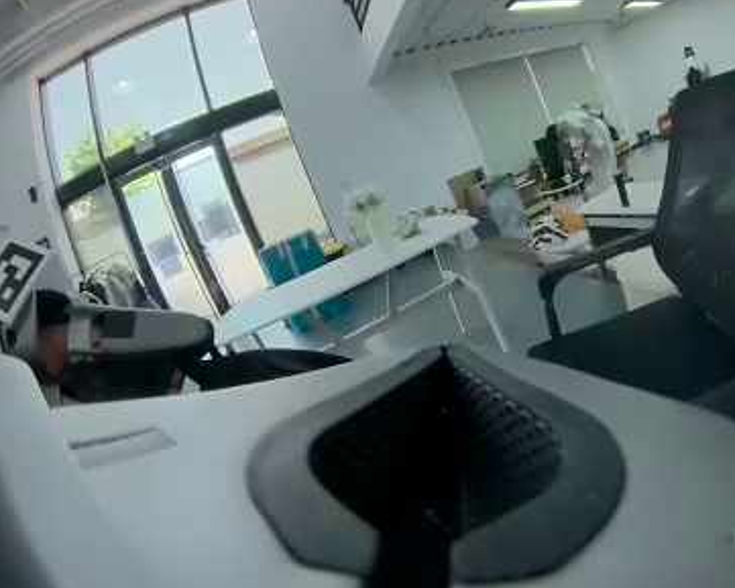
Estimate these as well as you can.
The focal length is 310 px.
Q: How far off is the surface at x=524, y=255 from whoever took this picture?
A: About 2.52 m from the camera.
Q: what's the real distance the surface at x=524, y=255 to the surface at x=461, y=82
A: I'd say 3.10 m.
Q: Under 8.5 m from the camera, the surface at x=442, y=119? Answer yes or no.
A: yes
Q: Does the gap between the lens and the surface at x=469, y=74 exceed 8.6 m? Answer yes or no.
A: no
